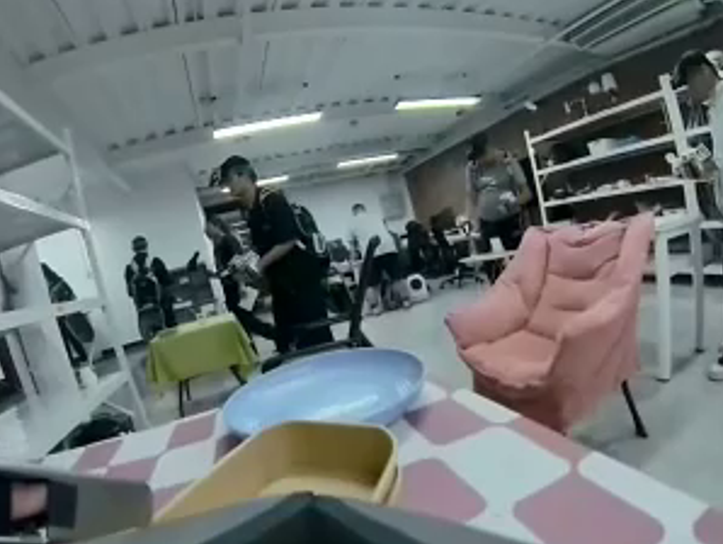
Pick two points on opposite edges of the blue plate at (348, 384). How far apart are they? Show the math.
Real size ≈ 24.7 cm
Edge pixels: (229, 398), (420, 382)
Size in pixels = √((420 − 229)² + (398 − 382)²) = 192 px
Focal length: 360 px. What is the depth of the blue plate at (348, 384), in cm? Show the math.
Distance from the camera = focal length × real size ÷ size in pixels = 360 × 24.7 ÷ 192 = 46.3 cm
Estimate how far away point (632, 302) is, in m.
1.024
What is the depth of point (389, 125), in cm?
507.7
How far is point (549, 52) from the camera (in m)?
3.363
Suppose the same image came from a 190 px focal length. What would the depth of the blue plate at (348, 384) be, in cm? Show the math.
Distance from the camera = focal length × real size ÷ size in pixels = 190 × 24.7 ÷ 192 = 24.4 cm
